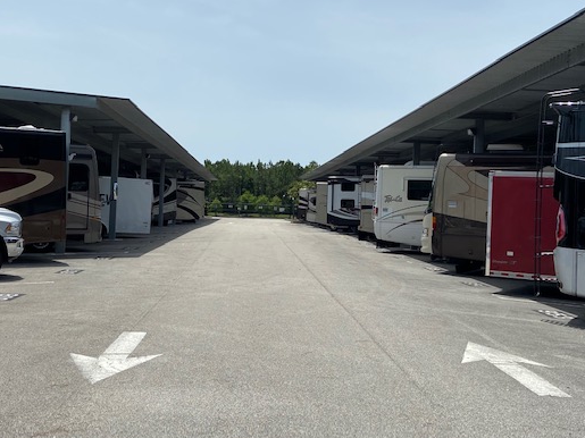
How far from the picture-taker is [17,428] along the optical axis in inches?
195

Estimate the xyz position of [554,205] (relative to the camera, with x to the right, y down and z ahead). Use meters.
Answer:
(5.46, -0.28, 14.48)

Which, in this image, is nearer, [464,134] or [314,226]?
[464,134]

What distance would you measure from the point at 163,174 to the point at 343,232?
41.3 feet

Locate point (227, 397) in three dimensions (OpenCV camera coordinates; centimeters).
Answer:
(-56, 153, 590)

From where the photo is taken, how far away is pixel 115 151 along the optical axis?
29.7m

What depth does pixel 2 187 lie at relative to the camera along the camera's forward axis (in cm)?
1745

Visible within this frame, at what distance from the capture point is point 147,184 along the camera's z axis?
31418 millimetres

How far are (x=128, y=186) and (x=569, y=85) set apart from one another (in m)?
19.4

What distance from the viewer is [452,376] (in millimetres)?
6935

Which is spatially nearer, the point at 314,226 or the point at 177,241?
the point at 177,241

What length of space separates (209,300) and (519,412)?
674 centimetres

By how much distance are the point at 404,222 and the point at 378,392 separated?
723 inches

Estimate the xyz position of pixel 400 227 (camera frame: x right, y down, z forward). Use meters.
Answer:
(3.84, 0.30, 24.56)

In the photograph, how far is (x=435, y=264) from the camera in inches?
848

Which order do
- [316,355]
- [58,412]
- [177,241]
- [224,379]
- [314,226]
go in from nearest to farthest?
1. [58,412]
2. [224,379]
3. [316,355]
4. [177,241]
5. [314,226]

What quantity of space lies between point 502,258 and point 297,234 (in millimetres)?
24951

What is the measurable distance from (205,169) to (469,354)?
5649cm

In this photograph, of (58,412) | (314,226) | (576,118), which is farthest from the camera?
(314,226)

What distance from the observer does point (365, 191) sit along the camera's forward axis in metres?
32.1

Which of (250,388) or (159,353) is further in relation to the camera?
(159,353)

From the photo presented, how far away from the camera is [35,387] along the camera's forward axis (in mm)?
6013

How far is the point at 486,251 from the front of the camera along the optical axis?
587 inches
